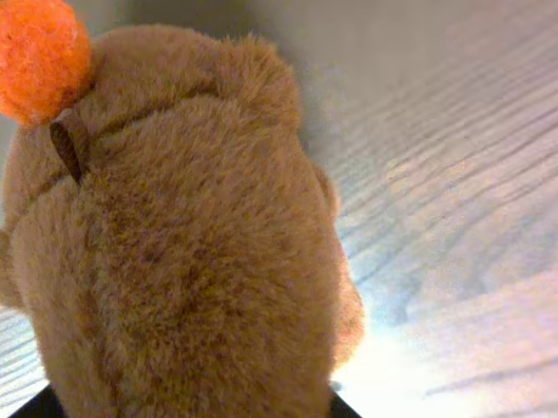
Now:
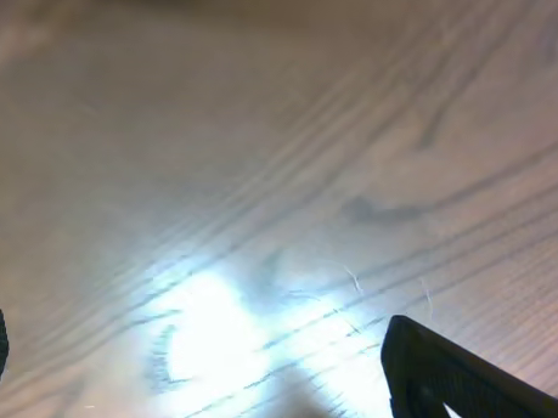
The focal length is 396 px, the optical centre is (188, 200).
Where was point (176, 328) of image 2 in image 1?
out of view
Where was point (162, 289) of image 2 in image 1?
out of view
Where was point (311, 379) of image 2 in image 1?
out of view
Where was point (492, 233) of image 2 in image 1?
out of view
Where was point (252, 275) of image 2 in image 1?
out of view
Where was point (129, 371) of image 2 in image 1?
out of view
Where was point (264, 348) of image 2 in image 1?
out of view
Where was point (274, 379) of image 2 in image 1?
out of view
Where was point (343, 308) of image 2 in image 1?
out of view
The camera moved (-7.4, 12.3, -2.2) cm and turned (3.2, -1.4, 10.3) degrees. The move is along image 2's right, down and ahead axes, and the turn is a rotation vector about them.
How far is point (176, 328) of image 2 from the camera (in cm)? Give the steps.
Same point in image 1: out of view, so can't triangulate
Depth ≈ 25.7 cm
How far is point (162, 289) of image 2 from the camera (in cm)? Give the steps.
Same point in image 1: out of view, so can't triangulate
Depth ≈ 25.1 cm
